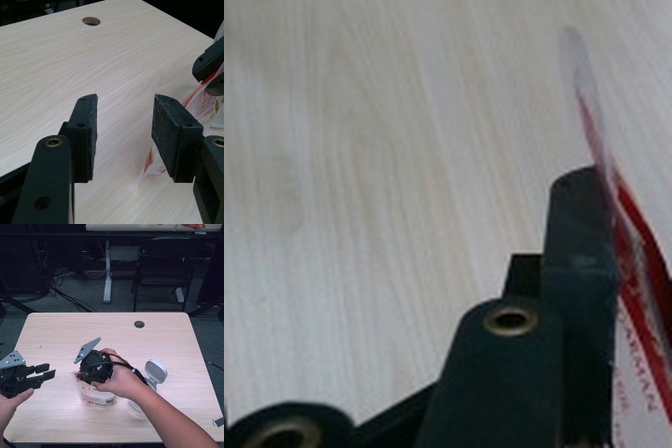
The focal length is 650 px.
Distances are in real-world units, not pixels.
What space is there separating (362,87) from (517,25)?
0.083 m

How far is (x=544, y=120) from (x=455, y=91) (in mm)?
46

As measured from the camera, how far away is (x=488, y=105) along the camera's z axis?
1.025 ft

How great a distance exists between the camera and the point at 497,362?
0.214 ft

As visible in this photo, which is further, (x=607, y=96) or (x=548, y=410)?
(x=607, y=96)

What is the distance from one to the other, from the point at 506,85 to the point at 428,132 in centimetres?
4.4

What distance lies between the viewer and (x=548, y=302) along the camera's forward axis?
7.4cm

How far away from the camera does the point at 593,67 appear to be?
312 mm

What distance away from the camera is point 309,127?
321 millimetres

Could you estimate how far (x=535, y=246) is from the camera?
0.943ft

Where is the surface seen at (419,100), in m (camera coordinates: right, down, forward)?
(-0.012, -0.060, 0.318)

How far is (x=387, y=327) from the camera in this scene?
0.286 meters

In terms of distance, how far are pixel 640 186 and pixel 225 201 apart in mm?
186

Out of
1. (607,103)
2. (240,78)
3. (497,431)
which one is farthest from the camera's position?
(240,78)

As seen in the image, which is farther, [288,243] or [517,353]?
[288,243]

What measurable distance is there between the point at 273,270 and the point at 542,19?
174mm

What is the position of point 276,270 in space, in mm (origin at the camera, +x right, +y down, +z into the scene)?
(-71, 19, 301)

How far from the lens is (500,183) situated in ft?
0.981

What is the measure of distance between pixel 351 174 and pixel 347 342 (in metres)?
0.075

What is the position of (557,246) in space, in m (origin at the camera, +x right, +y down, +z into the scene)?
(0.013, 0.003, 0.079)

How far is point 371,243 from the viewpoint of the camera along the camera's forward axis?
0.981 ft

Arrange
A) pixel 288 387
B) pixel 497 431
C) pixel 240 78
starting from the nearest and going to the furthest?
pixel 497 431
pixel 288 387
pixel 240 78

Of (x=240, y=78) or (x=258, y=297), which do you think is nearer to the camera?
(x=258, y=297)
